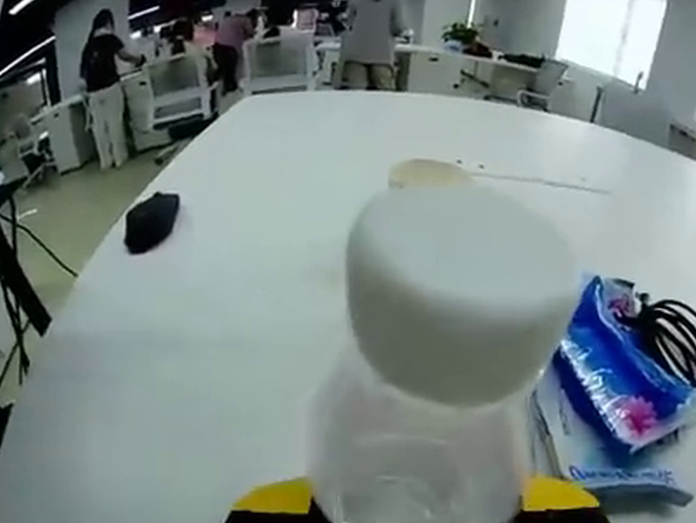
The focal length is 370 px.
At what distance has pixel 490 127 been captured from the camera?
0.723m

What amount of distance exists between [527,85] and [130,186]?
351.6cm

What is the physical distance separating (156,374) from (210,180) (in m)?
0.326

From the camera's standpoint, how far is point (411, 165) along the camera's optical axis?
310 mm

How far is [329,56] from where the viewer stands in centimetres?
266.4

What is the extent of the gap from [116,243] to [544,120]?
101.1 cm

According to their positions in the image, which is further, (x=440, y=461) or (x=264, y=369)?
(x=264, y=369)

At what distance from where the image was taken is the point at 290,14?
218.1 cm

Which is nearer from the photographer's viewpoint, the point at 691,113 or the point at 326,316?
the point at 326,316

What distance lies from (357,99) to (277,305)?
0.748 meters

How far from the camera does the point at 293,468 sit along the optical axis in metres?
0.183

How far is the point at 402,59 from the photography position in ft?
9.090

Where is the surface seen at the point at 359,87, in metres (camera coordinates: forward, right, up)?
(2.705, 0.036, 1.400)

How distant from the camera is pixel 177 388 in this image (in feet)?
0.746

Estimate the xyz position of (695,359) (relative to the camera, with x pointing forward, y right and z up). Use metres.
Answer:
(0.212, 0.316, -0.078)

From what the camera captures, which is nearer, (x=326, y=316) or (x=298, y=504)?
(x=298, y=504)

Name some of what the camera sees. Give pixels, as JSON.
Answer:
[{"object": "clear bottle", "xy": [431, 374]}]

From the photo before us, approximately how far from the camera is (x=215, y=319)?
10.98 inches
